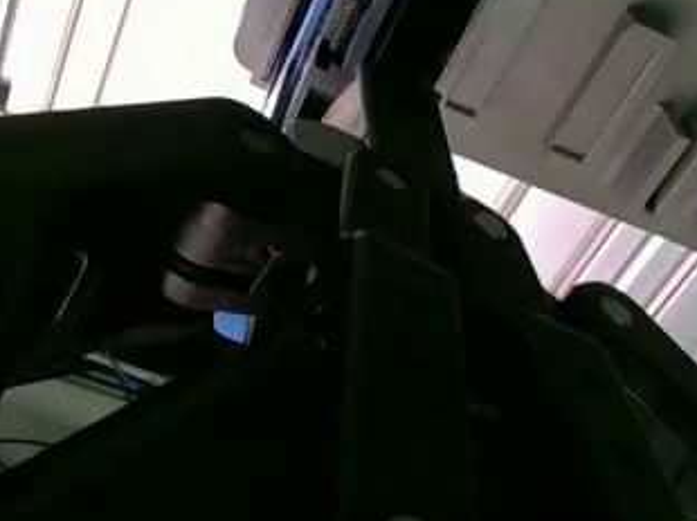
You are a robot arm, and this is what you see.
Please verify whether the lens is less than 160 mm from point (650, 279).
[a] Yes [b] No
[b]
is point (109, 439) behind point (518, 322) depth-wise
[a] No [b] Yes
[a]
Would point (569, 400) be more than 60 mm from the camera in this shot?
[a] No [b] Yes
[b]
